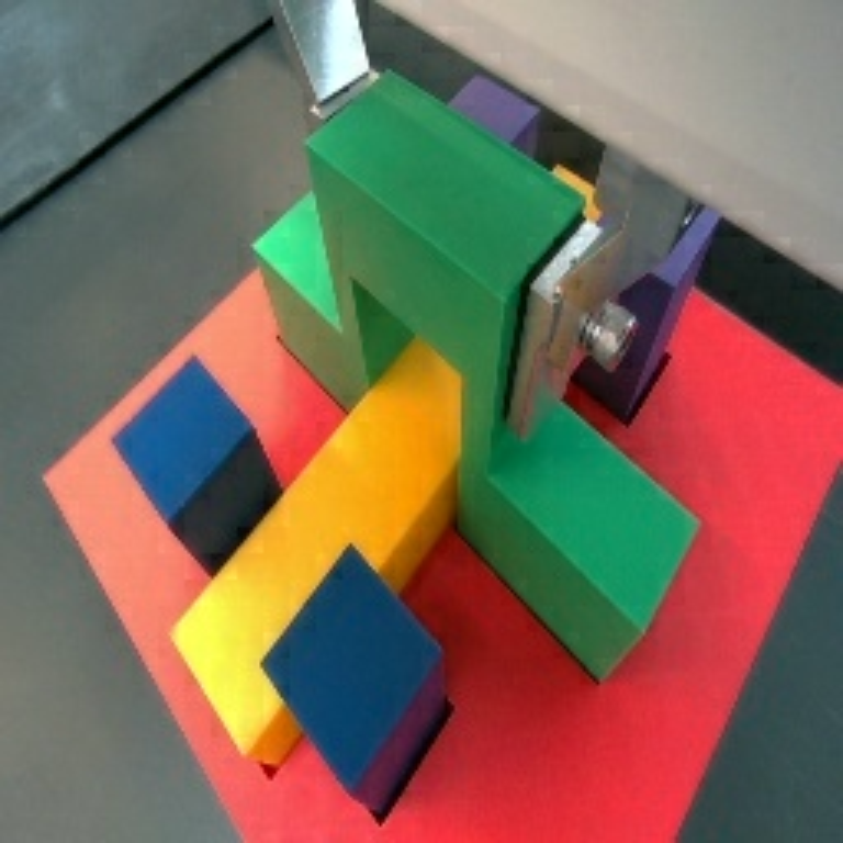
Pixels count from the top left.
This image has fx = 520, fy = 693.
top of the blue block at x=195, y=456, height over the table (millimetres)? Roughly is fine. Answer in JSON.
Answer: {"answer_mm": 109}
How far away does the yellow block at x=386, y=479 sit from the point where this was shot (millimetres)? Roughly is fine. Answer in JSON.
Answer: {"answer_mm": 162}
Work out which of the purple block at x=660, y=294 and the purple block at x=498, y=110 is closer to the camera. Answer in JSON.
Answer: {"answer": "purple block at x=660, y=294"}
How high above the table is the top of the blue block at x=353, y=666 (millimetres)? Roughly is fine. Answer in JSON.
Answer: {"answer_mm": 110}
